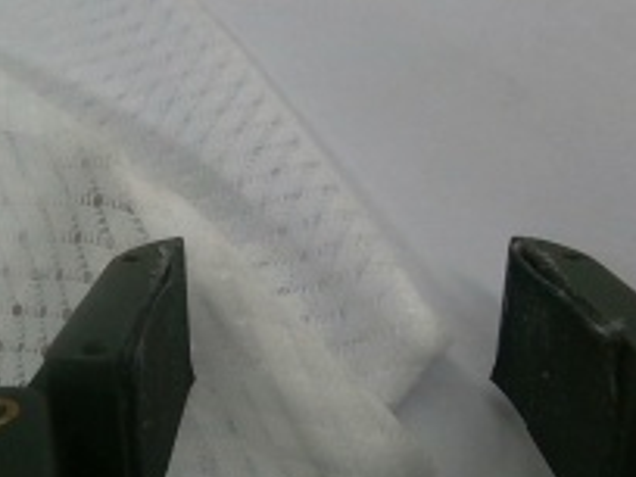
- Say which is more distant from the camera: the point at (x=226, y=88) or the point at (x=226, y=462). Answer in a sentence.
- In terms of distance to the camera, between the point at (x=226, y=88) and the point at (x=226, y=462) the larger belongs to the point at (x=226, y=88).
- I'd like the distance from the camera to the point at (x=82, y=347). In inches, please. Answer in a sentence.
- In this image, the depth of the point at (x=82, y=347) is roughly 2.7 inches.
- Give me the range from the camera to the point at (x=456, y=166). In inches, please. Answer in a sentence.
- In this image, the depth of the point at (x=456, y=166) is roughly 5.1 inches.
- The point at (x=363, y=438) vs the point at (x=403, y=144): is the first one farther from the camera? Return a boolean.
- False
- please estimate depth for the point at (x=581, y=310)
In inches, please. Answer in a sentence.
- The point at (x=581, y=310) appears at a camera distance of 3.0 inches.
